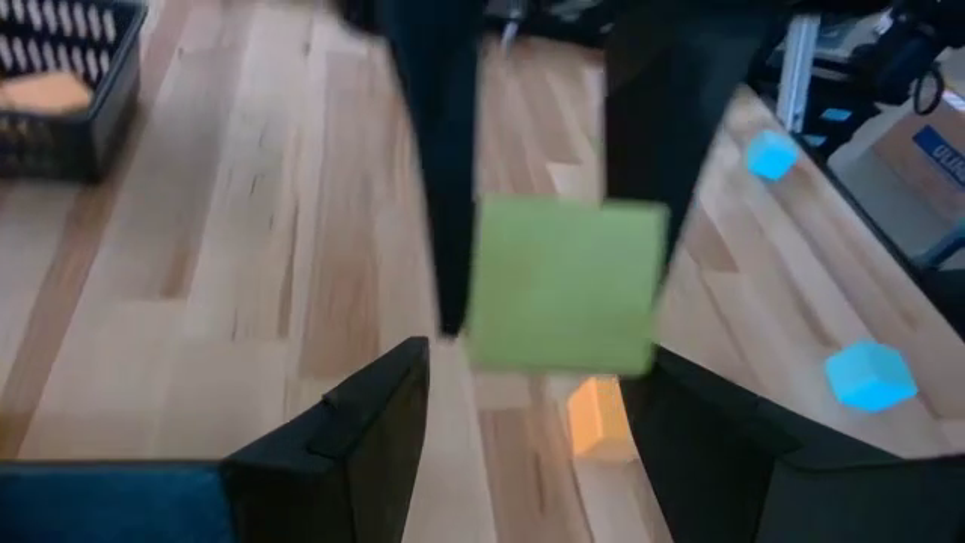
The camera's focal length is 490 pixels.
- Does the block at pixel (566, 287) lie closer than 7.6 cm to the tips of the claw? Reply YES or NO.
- YES
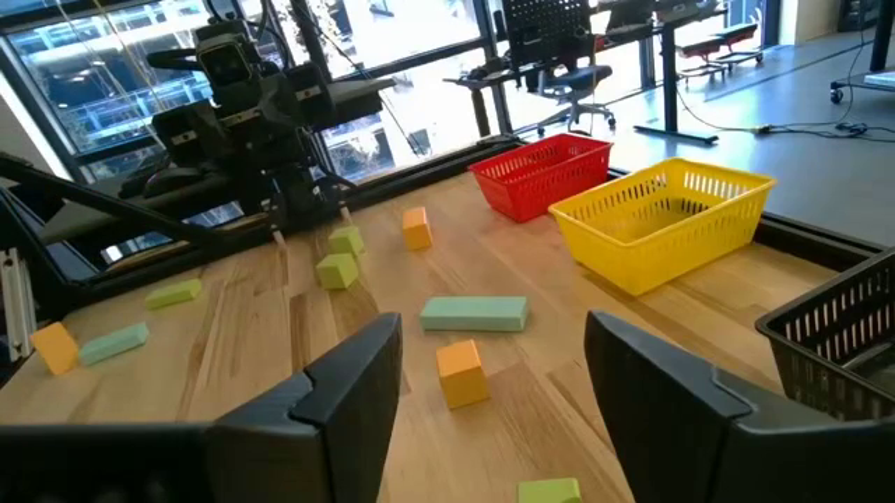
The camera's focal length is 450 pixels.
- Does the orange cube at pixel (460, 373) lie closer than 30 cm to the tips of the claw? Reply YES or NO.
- YES
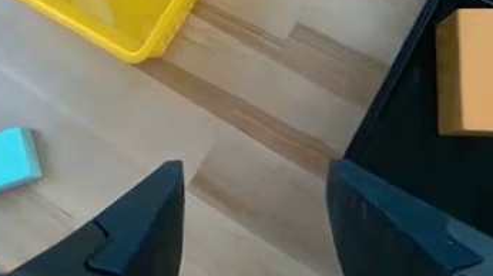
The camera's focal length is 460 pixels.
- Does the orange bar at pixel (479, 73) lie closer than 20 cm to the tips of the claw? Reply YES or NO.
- YES
